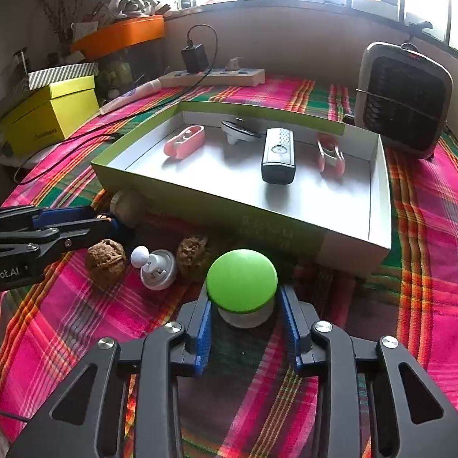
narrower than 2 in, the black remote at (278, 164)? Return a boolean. True
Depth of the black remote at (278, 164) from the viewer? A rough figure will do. That's 17 cm.
